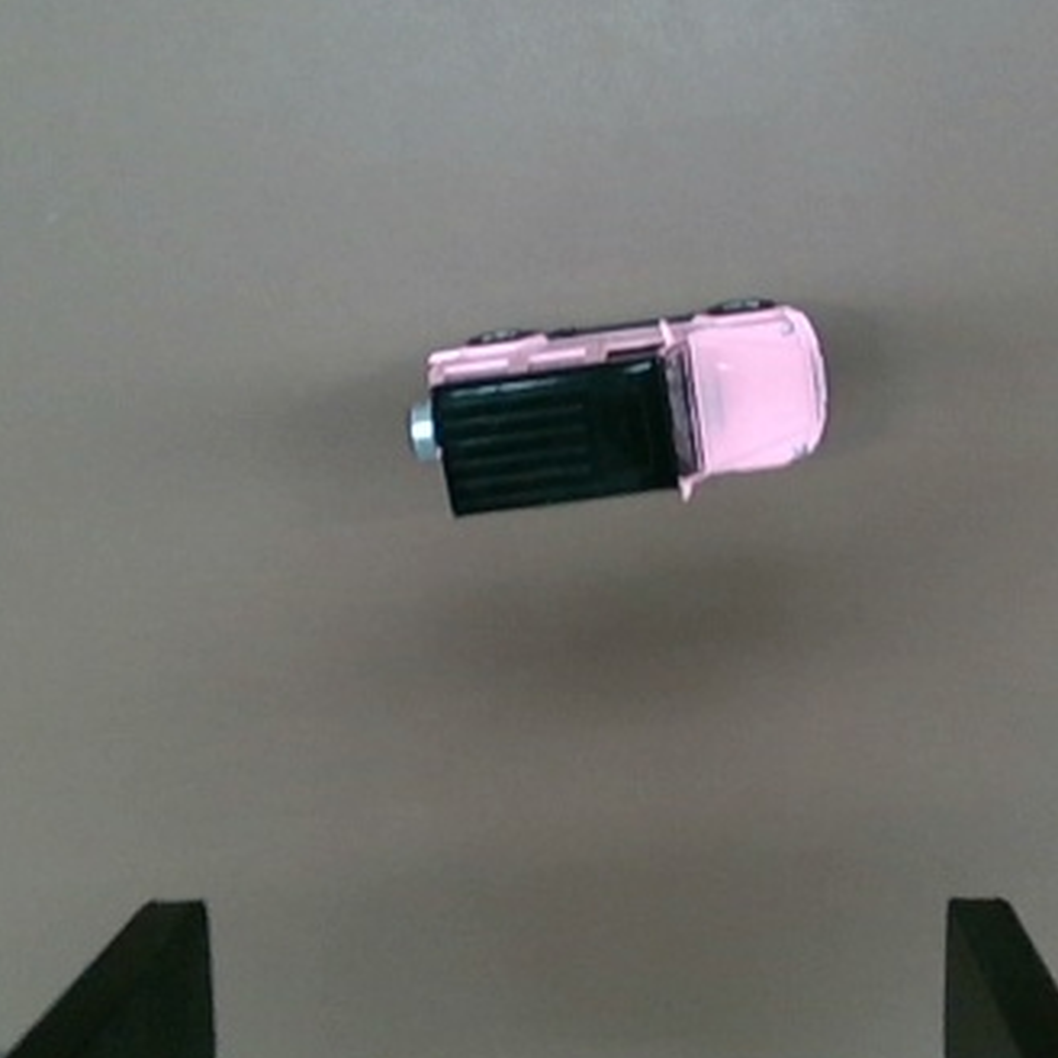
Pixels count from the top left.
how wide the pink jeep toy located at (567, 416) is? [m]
0.052

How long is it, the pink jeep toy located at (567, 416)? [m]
0.130

